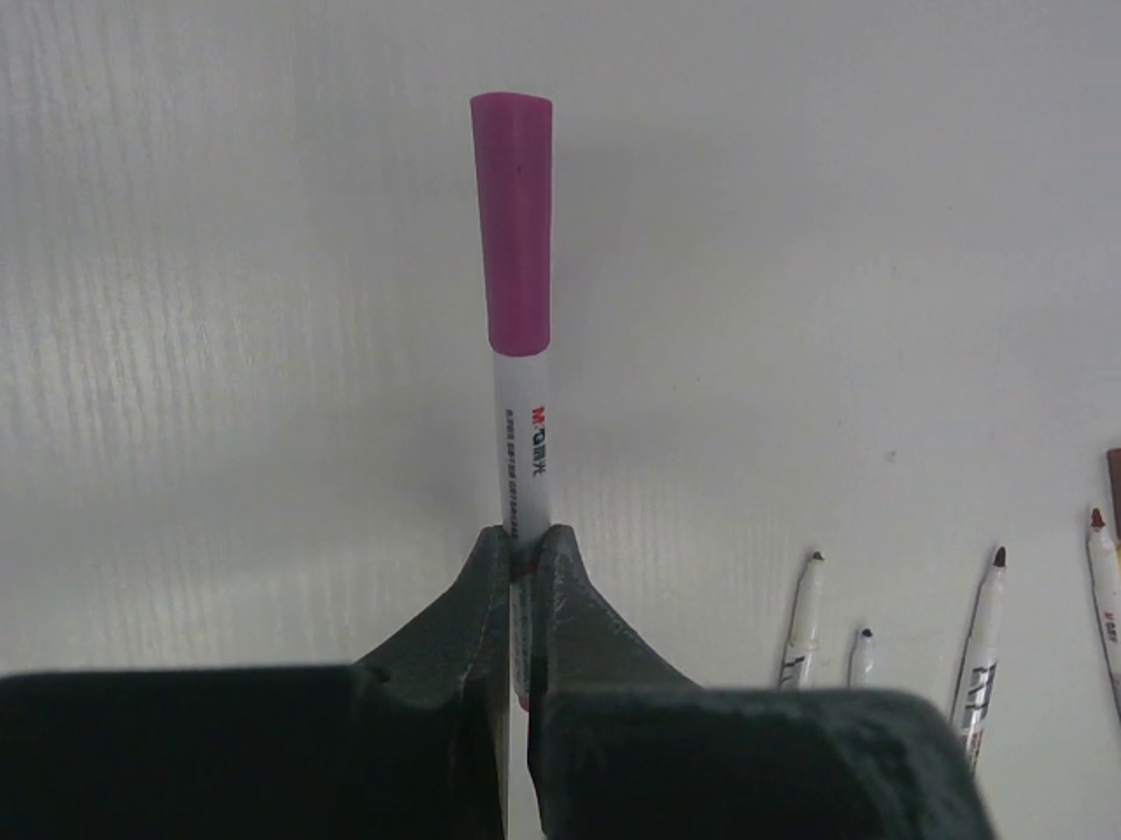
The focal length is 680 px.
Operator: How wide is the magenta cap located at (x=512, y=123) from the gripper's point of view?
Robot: roughly 0.011 meters
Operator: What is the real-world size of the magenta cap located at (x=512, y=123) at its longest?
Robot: Maybe 0.040 meters.
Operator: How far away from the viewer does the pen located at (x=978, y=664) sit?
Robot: Looks like 0.245 meters.
